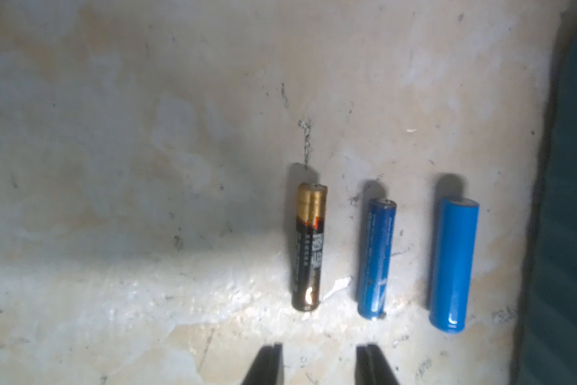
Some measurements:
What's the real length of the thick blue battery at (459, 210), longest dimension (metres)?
0.049 m
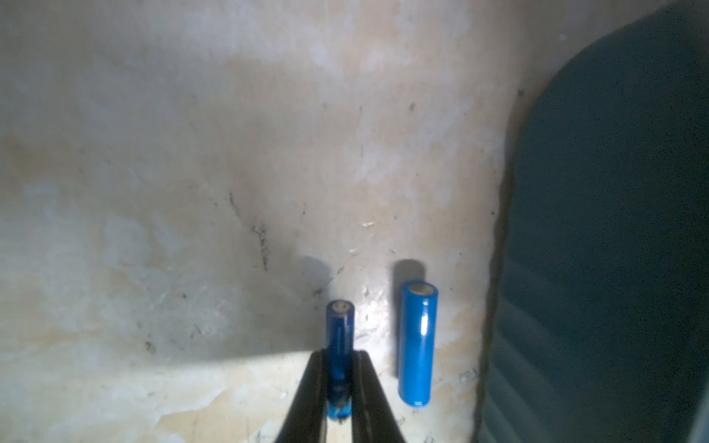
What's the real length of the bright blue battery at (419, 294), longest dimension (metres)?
0.050 m
